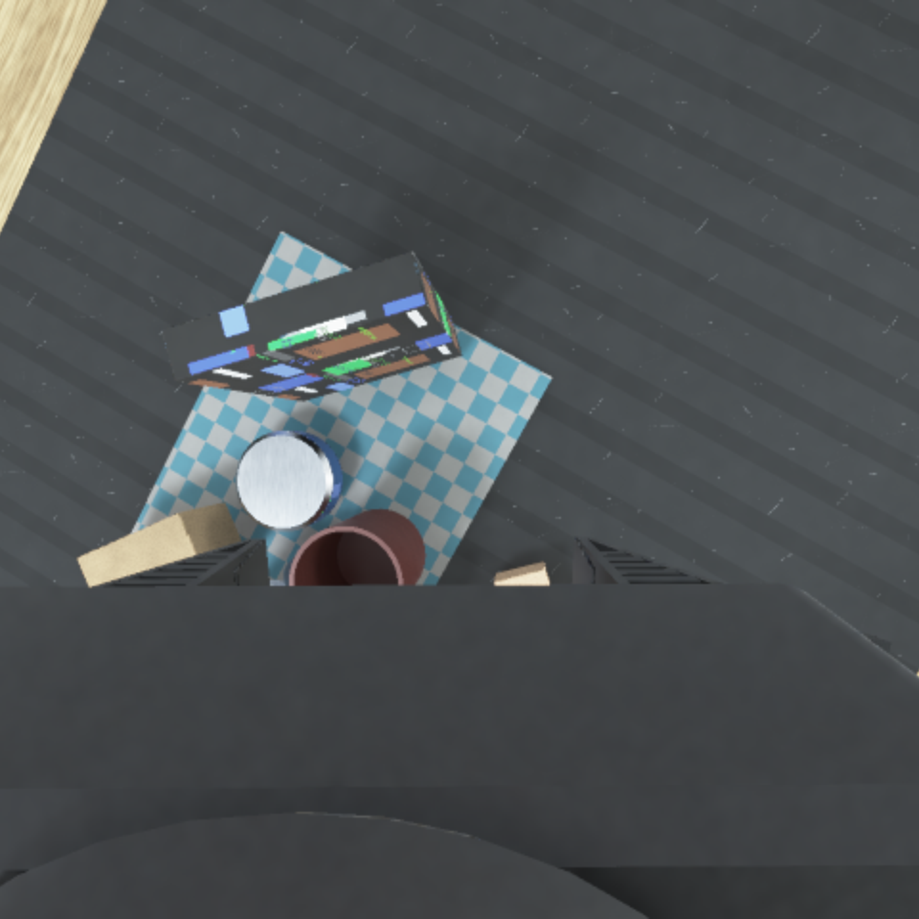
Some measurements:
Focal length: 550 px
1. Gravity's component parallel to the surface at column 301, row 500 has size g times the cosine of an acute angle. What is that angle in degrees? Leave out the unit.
90
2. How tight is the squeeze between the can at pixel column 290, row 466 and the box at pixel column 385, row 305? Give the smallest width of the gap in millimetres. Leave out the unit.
26
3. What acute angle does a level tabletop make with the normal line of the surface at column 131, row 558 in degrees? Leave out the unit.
90
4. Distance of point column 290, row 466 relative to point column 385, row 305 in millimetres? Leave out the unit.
212
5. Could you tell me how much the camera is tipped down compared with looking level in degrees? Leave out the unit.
83
